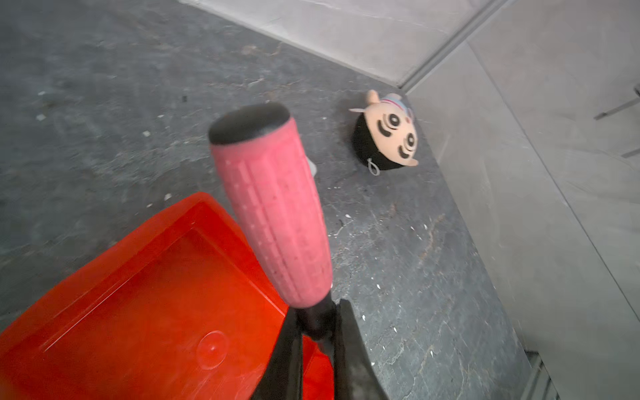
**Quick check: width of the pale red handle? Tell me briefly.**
roughly 21 mm

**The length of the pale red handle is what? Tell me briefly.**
I'd guess 55 mm.

